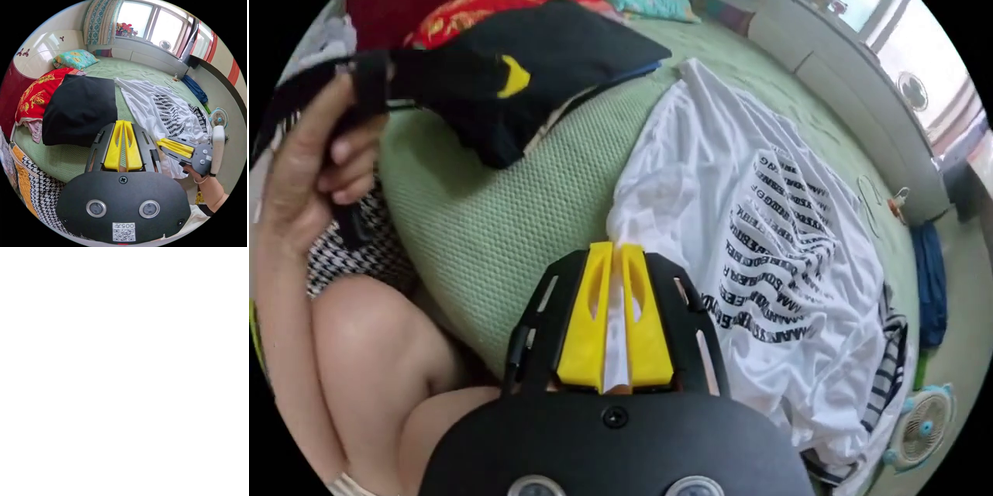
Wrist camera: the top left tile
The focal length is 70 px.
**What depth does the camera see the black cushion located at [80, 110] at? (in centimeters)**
Close to 22.2 centimeters.

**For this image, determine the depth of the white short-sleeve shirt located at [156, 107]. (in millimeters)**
It's 422 millimeters away.

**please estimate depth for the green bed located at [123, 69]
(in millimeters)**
Maybe 727 millimeters.

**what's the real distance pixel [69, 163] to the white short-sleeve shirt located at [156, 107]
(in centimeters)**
Close to 53.4 centimeters.

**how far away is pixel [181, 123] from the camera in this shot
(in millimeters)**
It's roughly 398 millimeters from the lens.

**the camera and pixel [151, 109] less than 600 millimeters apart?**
yes

